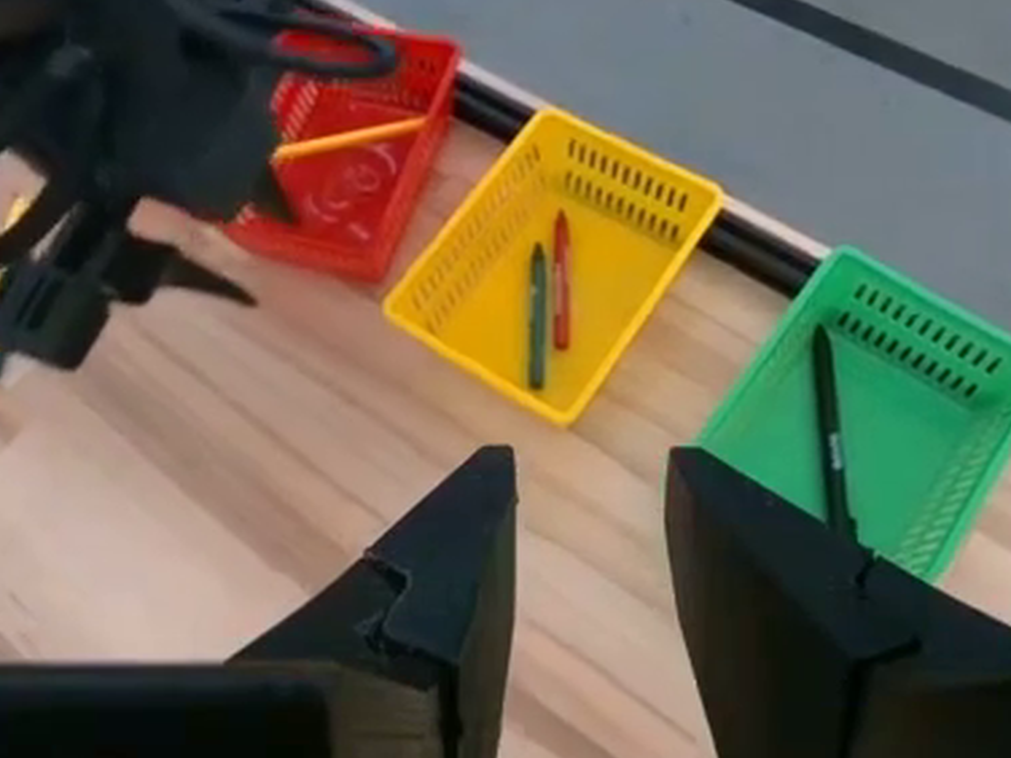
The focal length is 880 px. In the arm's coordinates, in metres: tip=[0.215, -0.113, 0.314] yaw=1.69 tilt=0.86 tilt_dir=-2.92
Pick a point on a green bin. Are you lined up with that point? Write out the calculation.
Green bin: at (939, 377)
Spot straight below the gripper: (623, 708)
Error right in the image ≈ 0.168 m
Error up in the image ≈ 0.153 m
Image right, in the arm's axes = (cos(yaw), sin(yaw)) = (cos(1.69), sin(1.69)) = (-0.119, 0.993)
Image up, in the arm's axes = (-sin(yaw), cos(yaw)) = (-0.993, -0.119)
Move = error right × image right + error up × image up = 0.168 × (-0.119, 0.993) + 0.153 × (-0.993, -0.119) = (-0.172, 0.149) m
Goal = tip + move = (0.215, -0.113) + (-0.172, 0.149) = (0.043, 0.036) m
Length of the move = √((-0.172)² + 0.149²) = 0.228 m
Lined up (within 0.02 m)? 0.228 ≥ 0.02, so no
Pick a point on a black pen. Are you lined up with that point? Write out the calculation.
Black pen: at (832, 450)
Spot straight below the gripper: (623, 708)
Error right in the image ≈ 0.110 m
Error up in the image ≈ 0.118 m
Image right, in the arm's axes = (cos(yaw), sin(yaw)) = (cos(1.69), sin(1.69)) = (-0.119, 0.993)
Image up, in the arm's axes = (-sin(yaw), cos(yaw)) = (-0.993, -0.119)
Move = error right × image right + error up × image up = 0.110 × (-0.119, 0.993) + 0.118 × (-0.993, -0.119) = (-0.130, 0.095) m
Goal = tip + move = (0.215, -0.113) + (-0.130, 0.095) = (0.085, -0.018) m
Length of the move = √((-0.130)² + 0.095²) = 0.161 m
Lined up (within 0.02 m)? 0.161 ≥ 0.02, so no
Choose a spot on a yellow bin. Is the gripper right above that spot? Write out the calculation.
Yellow bin: at (641, 205)
Spot straight below the gripper: (623, 708)
Error right in the image ≈ 0.024 m
Error up in the image ≈ 0.258 m
Image right, in the arm's axes = (cos(yaw), sin(yaw)) = (cos(1.69), sin(1.69)) = (-0.119, 0.993)
Image up, in the arm's axes = (-sin(yaw), cos(yaw)) = (-0.993, -0.119)
Move = error right × image right + error up × image up = 0.024 × (-0.119, 0.993) + 0.258 × (-0.993, -0.119) = (-0.259, -0.007) m
Goal = tip + move = (0.215, -0.113) + (-0.259, -0.007) = (-0.044, -0.120) m
Length of the move = √((-0.259)² + (-0.007)²) = 0.259 m
Lined up (within 0.02 m)? 0.259 ≥ 0.02, so no
